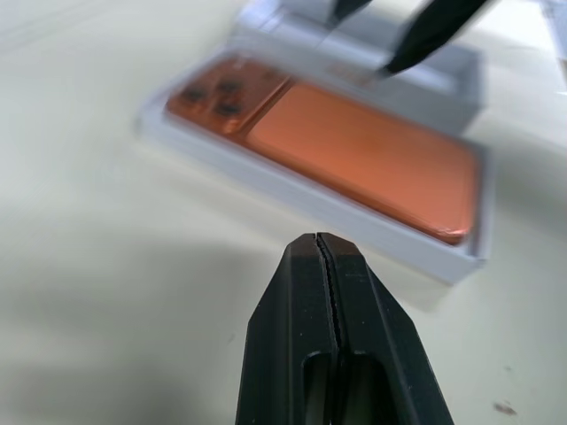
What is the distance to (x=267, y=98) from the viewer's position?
17.4 centimetres

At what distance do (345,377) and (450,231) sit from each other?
101mm

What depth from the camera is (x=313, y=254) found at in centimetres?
7.8

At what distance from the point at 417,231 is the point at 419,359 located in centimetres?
9.1

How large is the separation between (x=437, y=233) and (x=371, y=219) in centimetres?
2.6

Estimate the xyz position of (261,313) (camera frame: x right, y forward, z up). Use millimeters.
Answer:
(-4, 68, -19)

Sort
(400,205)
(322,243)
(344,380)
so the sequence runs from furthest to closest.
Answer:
(400,205) → (322,243) → (344,380)

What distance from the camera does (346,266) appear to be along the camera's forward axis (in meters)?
0.072

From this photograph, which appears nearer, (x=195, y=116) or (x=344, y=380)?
(x=344, y=380)

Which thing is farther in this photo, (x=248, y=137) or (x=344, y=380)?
(x=248, y=137)

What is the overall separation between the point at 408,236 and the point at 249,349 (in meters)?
0.100

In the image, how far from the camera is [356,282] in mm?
68

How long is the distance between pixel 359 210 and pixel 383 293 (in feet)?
0.258

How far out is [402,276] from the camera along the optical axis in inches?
5.99

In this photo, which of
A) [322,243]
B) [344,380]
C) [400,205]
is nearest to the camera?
[344,380]

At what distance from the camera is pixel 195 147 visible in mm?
161

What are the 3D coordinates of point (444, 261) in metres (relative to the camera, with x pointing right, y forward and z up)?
(0.068, 0.146, -0.020)

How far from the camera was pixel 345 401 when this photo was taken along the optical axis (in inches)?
2.38

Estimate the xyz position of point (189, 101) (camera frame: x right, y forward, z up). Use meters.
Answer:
(-0.044, 0.163, 0.053)

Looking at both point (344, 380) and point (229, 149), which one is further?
point (229, 149)

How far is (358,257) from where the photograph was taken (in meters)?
0.076

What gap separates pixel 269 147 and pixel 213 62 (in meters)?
0.070

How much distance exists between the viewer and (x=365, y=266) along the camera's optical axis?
7.3cm
